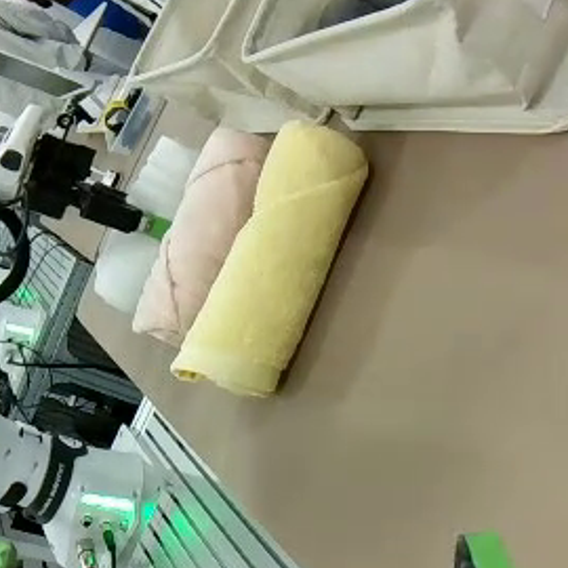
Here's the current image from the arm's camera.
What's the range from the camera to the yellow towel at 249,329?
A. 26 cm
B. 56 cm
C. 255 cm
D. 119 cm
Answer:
B
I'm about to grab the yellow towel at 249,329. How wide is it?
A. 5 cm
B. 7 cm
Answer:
B
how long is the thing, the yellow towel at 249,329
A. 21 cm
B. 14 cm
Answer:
A
